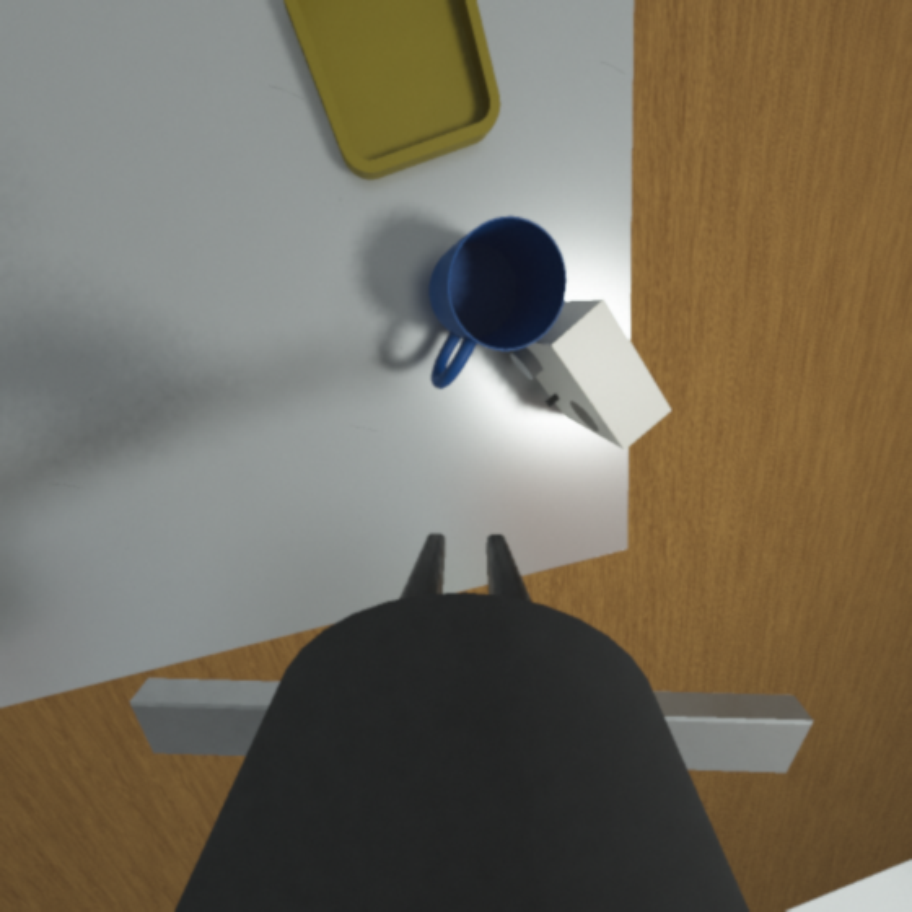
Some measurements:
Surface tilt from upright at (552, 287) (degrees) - 0°
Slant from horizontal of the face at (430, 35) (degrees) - 0°
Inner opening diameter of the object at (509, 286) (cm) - 7 centimeters
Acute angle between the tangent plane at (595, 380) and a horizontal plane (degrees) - 0°
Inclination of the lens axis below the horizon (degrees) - 67°
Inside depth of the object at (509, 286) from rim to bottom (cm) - 9 centimeters
